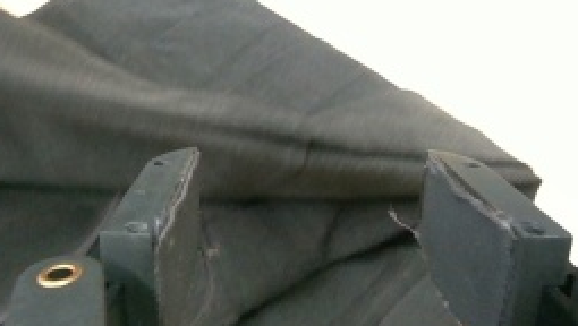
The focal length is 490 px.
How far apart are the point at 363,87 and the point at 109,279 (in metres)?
0.184

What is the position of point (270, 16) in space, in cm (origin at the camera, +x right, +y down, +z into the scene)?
(-1.0, -8.2, 27.5)

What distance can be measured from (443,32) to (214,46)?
12.0 cm

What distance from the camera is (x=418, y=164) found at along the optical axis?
7.77 inches

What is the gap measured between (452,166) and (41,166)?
0.206m

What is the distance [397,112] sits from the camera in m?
0.219

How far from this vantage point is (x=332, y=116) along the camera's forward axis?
8.59 inches

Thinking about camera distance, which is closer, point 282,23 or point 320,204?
point 320,204

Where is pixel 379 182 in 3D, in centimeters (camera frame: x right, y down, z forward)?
(3.6, 0.8, 20.0)

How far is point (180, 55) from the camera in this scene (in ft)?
0.871

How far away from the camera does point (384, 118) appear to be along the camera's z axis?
215 mm

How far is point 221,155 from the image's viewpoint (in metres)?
0.209

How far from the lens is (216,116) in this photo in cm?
21.0

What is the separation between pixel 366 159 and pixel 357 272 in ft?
0.149

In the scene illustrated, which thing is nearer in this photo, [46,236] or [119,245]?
[119,245]

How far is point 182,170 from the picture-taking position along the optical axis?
0.299 ft

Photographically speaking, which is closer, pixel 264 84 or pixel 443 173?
pixel 443 173

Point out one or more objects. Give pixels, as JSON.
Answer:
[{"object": "cloth", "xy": [162, 73]}]
